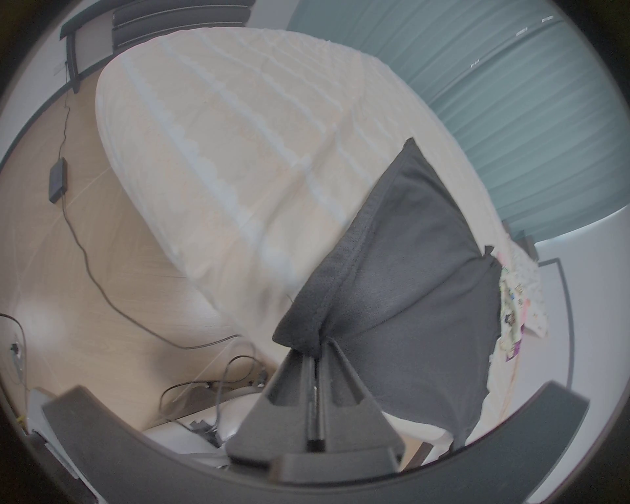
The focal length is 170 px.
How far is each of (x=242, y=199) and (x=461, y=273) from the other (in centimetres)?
34.6

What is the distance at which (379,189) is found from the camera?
187 millimetres

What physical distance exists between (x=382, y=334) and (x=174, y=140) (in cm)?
26.3

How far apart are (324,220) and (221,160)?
10.3 centimetres

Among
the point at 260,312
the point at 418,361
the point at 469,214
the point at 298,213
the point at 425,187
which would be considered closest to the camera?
the point at 260,312

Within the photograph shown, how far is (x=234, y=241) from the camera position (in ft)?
0.382

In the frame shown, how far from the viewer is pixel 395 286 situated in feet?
0.527

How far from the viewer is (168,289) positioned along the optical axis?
15.55 inches

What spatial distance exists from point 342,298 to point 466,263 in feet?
0.974

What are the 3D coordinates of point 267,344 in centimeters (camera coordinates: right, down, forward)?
(-3.7, 7.4, 12.4)

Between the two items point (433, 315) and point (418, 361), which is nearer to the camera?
point (418, 361)

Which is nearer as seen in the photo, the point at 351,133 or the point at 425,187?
the point at 351,133

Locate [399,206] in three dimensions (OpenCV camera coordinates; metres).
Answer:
(0.109, -0.057, 0.199)

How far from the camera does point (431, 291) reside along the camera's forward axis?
195 mm

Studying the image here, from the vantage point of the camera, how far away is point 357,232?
14.8 cm

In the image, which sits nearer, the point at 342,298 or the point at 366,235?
the point at 342,298

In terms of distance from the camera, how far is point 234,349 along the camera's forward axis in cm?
42.8

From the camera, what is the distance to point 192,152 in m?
0.113

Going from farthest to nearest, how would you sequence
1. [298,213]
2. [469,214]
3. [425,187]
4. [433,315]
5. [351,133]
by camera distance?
[469,214], [425,187], [351,133], [433,315], [298,213]

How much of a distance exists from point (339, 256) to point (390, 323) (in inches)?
3.75

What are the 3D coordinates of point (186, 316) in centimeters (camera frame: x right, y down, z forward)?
(-35.9, 18.2, 39.6)

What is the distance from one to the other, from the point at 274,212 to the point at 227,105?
14.1 centimetres

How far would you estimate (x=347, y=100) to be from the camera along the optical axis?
237 mm
